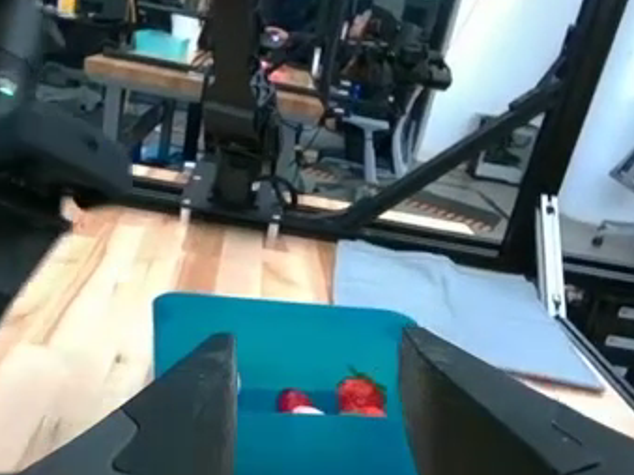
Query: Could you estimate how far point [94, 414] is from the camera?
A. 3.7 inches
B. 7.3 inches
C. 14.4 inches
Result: C.
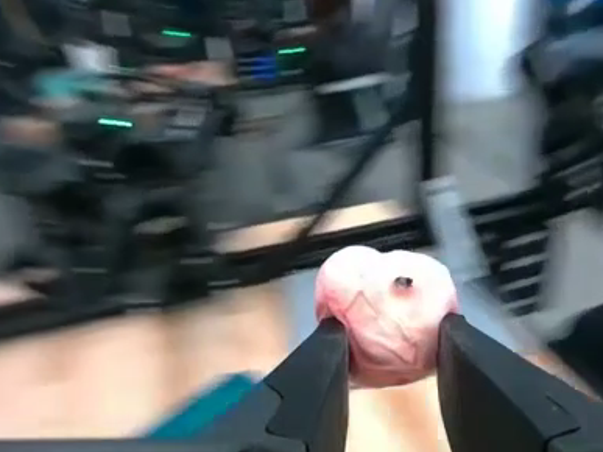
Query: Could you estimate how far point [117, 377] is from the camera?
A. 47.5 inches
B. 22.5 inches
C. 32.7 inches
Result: B.
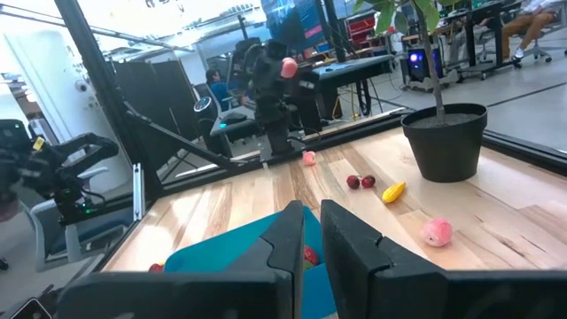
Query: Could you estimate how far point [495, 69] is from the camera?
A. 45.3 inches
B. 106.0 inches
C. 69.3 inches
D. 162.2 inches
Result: D.
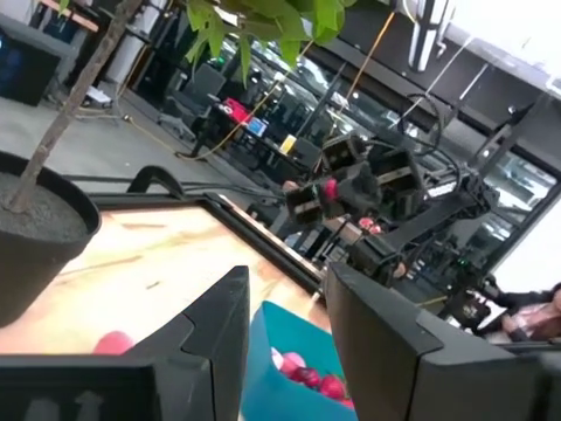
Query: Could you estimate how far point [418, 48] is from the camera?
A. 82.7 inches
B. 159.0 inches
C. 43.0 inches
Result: B.
